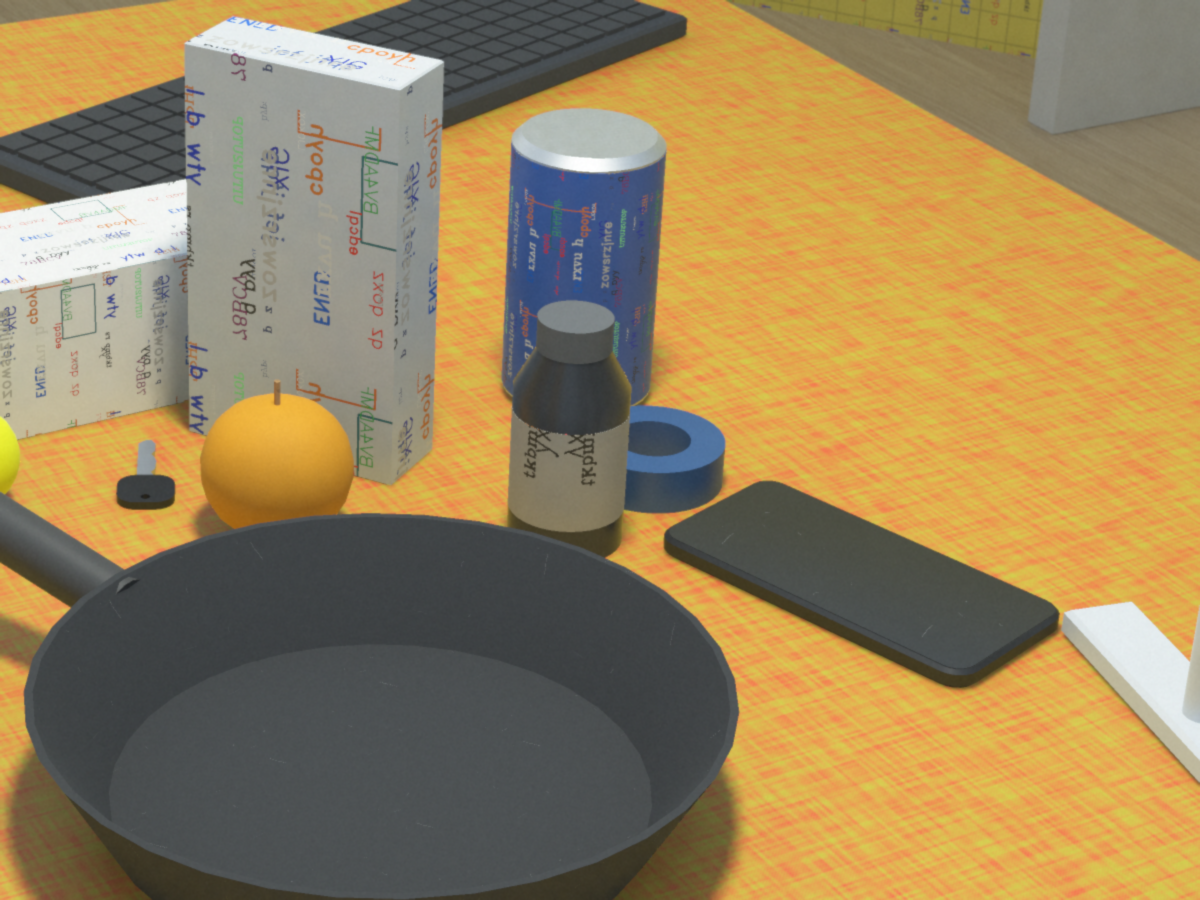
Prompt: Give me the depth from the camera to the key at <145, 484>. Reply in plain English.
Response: Measured from the camera, the key at <145, 484> is 117.8 cm away.

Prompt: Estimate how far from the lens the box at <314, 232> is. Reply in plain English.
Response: The distance between the lens and the box at <314, 232> is 115.9 cm.

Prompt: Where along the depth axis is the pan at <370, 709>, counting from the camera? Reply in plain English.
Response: Along the camera's viewing axis, the pan at <370, 709> is 103.8 cm out.

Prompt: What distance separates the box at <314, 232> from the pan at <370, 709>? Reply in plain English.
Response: The actual distance between the box at <314, 232> and the pan at <370, 709> is close to 21.9 cm.

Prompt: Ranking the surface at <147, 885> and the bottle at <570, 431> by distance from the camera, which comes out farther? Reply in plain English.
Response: Of the surface at <147, 885> and the bottle at <570, 431>, the one with the larger depth is the bottle at <570, 431>.

